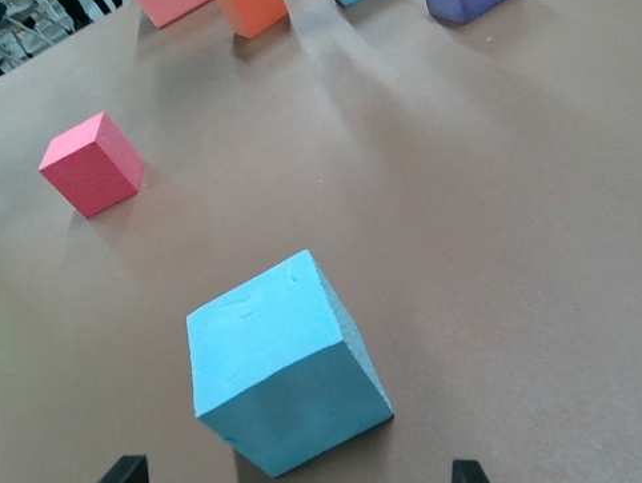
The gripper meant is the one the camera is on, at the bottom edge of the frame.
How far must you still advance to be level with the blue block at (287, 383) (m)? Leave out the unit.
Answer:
0.03
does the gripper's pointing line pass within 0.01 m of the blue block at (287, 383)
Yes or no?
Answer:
no
